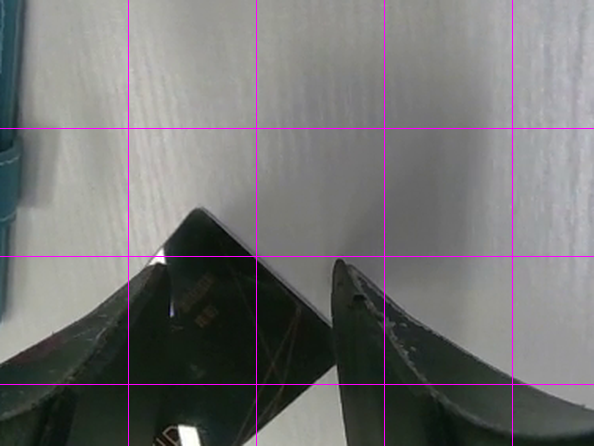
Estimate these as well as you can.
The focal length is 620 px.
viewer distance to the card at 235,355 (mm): 168
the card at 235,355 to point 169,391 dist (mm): 26
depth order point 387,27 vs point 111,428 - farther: point 387,27
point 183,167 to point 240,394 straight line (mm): 65
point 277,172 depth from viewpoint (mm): 147
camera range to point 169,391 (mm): 178
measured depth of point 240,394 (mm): 172
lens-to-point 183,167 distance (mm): 153
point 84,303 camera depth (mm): 176
